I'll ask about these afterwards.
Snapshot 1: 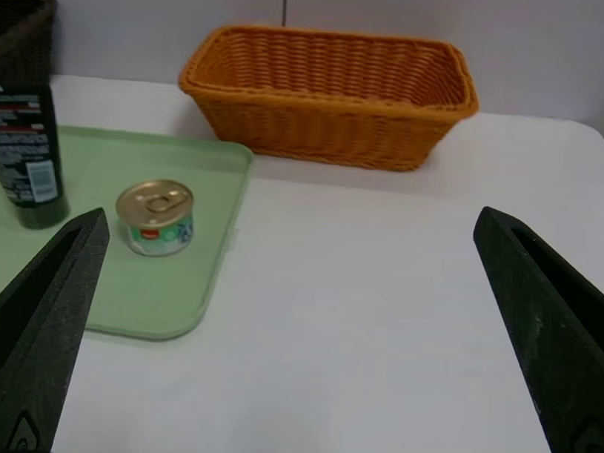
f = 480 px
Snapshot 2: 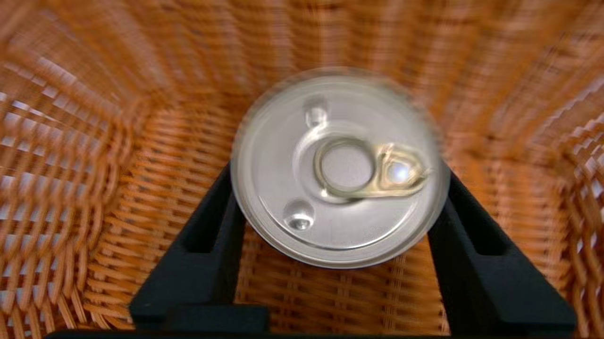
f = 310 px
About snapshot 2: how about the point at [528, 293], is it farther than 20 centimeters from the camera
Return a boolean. false
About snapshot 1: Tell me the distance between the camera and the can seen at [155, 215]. Roughly 38.4 centimeters.
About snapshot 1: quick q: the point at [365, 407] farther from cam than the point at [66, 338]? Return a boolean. true
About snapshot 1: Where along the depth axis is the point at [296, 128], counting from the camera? Close to 48.9 centimeters.
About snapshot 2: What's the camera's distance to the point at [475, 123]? Maybe 15.6 centimeters.
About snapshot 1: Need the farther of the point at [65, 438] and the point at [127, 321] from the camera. The point at [127, 321] is farther.
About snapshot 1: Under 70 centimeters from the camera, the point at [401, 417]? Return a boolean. true
